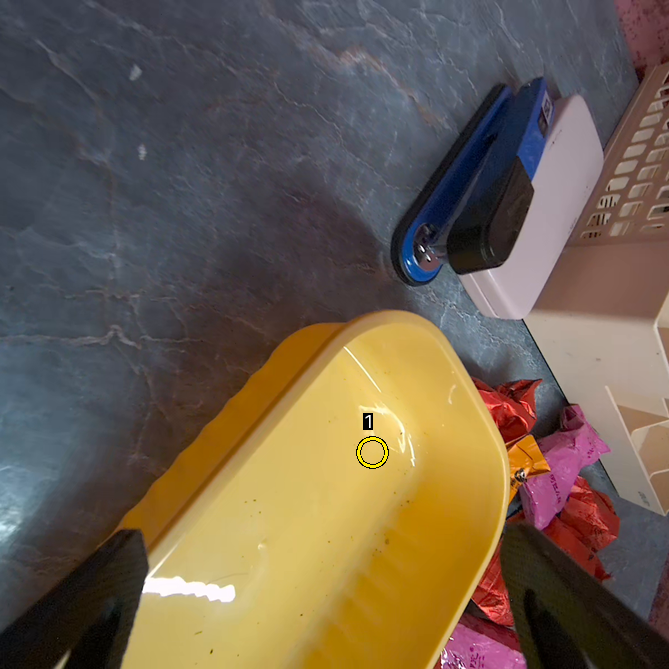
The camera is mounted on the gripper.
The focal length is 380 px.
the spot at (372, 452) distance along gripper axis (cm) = 12
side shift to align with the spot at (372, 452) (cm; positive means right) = +3
